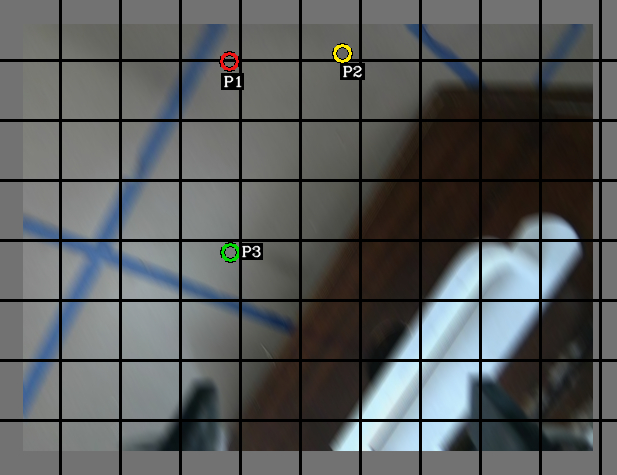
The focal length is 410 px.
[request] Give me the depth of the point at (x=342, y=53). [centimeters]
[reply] 28.3 cm
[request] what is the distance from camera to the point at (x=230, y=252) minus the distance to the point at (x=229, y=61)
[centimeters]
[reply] 4.5 cm
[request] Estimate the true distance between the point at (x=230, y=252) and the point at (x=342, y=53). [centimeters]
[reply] 16.2 cm
